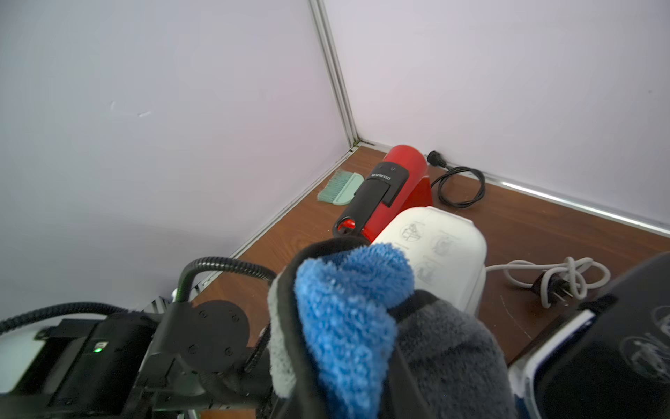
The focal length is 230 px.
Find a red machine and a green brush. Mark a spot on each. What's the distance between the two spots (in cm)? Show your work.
Red machine: pixel (394, 189), depth ~ 34.5 cm
Green brush: pixel (338, 192), depth ~ 68.4 cm
Difference in the image plane ~ 9.1 cm
Depth difference = 68.4 - 34.5 = 33.9 cm
Straight-line distance = sqrt(difference in the image plane**2 + depth difference**2) = sqrt(9.1**2 + 33.9**2) = 35.1 cm
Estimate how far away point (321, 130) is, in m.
0.76
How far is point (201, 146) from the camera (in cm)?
54.5
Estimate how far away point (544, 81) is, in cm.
39.6
